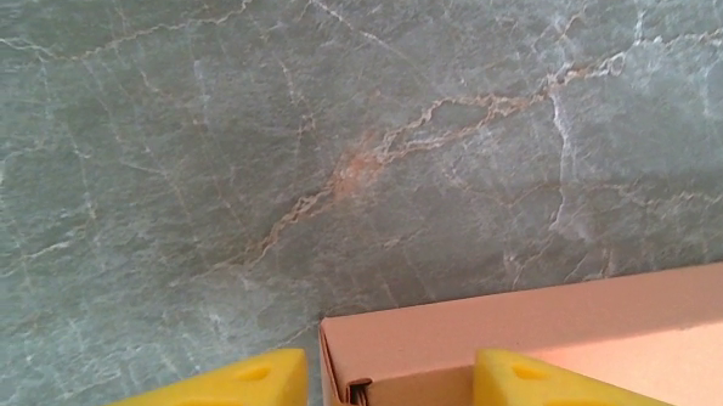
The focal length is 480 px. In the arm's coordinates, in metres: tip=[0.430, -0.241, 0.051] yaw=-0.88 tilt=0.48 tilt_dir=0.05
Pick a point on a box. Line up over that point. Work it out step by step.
Box: pixel (684, 338)
Where the gripper would land: (389, 371)
Gap right in the picture ~ 0.066 m
Gap up in the picture ~ 0.001 m
Picture right, in the arm's axes = (cos(yaw), sin(yaw)) = (cos(-0.88), sin(-0.88)) = (0.637, -0.771)
Picture up, in the arm's axes = (-sin(yaw), cos(yaw)) = (0.771, 0.637)
Move = gap right * picture right + gap up * picture up = 0.066 * (0.637, -0.771) + 0.001 * (0.771, 0.637) = (0.043, -0.050) m
Target = tip + move = (0.430, -0.241) + (0.043, -0.050) = (0.473, -0.291) m
Distance to move = sqrt(0.043**2 + (-0.050)**2) = 0.066 m
Lined up before the move (within 0.02 m)? 0.066 >= 0.02, so no
